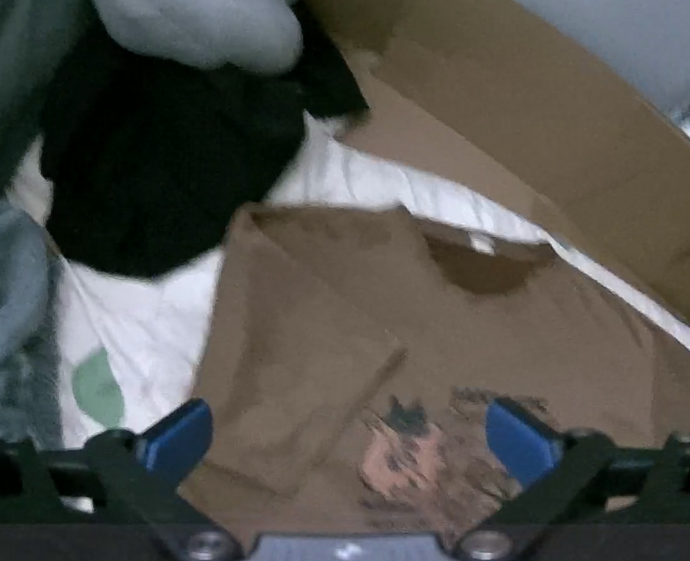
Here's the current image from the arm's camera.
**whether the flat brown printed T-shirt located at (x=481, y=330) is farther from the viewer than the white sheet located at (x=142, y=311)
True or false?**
true

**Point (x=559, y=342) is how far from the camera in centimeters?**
Roughly 49.0 cm.

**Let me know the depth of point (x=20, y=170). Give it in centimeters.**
The camera is 39.4 cm from point (x=20, y=170).

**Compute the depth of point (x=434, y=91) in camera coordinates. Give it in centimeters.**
It's roughly 58.2 cm from the lens.

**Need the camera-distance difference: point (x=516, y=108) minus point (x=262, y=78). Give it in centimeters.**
I'd say 11.6 cm.

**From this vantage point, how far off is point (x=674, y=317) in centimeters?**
Close to 54.6 cm.

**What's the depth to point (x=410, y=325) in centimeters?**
About 45.5 cm from the camera.

